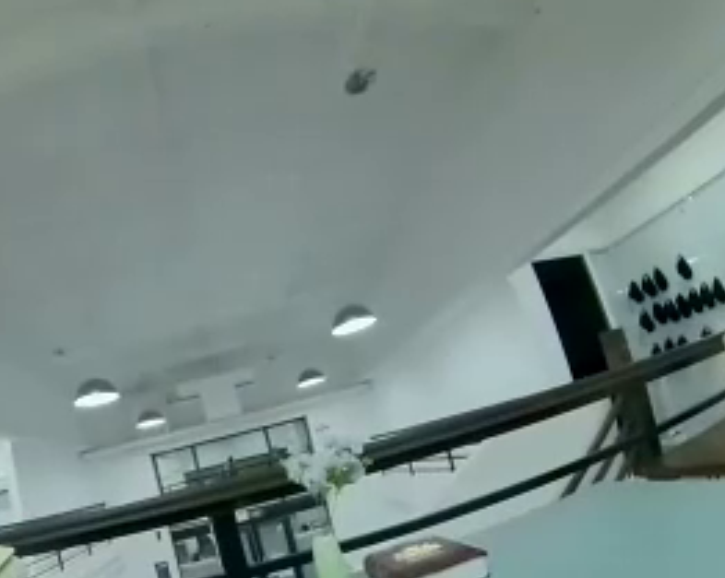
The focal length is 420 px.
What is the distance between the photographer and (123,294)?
3.912 meters

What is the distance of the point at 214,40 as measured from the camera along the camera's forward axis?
249.0 centimetres

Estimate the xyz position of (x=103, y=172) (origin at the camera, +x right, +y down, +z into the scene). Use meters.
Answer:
(-1.781, -0.947, 2.713)

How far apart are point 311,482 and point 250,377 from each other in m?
6.165

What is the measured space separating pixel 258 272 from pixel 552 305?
310.4cm

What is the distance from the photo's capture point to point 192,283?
4315 millimetres

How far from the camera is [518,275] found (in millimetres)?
4550

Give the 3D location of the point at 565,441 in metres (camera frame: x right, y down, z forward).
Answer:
(1.465, 0.967, 2.814)

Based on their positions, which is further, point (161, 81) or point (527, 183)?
point (527, 183)

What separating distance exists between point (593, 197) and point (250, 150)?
97.06 inches

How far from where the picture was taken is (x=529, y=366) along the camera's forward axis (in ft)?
14.246

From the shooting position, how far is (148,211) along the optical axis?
326.7cm

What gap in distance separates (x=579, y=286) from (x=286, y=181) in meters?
3.249

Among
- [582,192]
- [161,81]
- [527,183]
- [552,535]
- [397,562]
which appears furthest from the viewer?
[527,183]

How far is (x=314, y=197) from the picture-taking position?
4028 millimetres

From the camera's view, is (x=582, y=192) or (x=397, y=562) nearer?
(x=397, y=562)

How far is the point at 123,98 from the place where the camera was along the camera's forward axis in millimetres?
2380

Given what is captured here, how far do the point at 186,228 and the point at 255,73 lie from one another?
1.512m

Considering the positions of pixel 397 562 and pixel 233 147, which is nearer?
pixel 397 562

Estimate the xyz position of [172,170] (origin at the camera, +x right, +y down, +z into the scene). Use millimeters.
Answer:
(-1395, -985, 3086)

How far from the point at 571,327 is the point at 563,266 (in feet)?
2.258

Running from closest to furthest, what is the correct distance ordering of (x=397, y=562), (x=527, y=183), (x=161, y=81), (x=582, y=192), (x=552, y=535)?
(x=397, y=562) → (x=552, y=535) → (x=161, y=81) → (x=582, y=192) → (x=527, y=183)

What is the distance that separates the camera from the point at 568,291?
461.1cm
